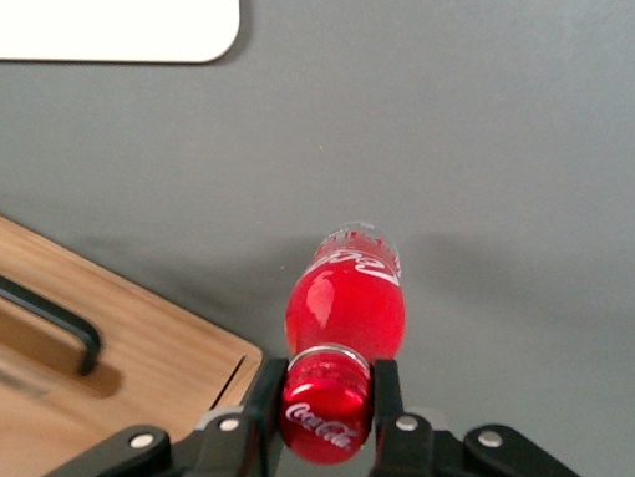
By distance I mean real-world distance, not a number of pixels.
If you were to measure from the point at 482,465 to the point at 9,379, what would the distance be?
29.7 cm

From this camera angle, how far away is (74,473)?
0.098 meters

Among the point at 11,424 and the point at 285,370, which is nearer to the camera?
the point at 285,370

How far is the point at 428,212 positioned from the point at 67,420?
29.5 centimetres

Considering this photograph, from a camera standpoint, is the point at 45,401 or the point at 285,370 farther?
the point at 45,401

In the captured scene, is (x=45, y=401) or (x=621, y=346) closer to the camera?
(x=45, y=401)

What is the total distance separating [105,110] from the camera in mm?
416

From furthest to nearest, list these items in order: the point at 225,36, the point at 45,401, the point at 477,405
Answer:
the point at 477,405, the point at 225,36, the point at 45,401

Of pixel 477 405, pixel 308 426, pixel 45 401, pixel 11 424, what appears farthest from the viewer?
pixel 477 405

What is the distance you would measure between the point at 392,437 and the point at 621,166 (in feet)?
1.230

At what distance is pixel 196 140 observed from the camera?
41.4cm

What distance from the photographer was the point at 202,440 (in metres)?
0.108

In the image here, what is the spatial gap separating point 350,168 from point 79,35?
246 millimetres

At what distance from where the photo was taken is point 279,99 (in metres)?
0.395

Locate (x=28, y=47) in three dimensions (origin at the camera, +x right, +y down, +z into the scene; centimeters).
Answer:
(-23.8, -15.7, 40.6)

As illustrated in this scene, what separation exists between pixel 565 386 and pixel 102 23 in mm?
515

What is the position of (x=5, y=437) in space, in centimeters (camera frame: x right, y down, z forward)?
(-16.3, 10.4, 26.6)

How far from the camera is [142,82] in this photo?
15.96 inches

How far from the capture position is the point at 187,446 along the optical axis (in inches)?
4.28

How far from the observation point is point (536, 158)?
0.383m

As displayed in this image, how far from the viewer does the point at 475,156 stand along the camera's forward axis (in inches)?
15.30

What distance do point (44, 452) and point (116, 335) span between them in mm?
117

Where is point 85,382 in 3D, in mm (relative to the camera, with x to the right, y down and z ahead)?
(-149, 93, 323)
